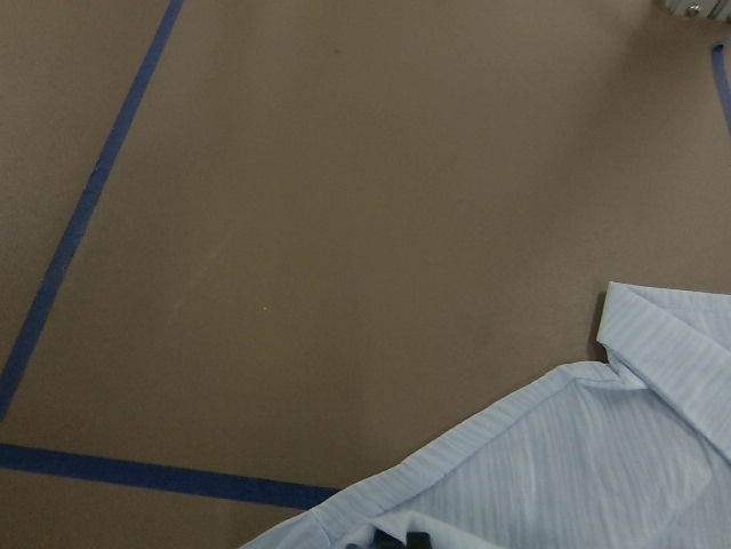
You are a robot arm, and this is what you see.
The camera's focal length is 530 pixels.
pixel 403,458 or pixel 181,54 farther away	pixel 181,54
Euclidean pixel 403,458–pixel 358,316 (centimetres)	7.3
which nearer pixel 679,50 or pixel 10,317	pixel 10,317
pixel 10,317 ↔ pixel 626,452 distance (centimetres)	30.3
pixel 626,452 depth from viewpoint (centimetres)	24.6
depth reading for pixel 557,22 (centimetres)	40.1
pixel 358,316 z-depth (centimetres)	27.5
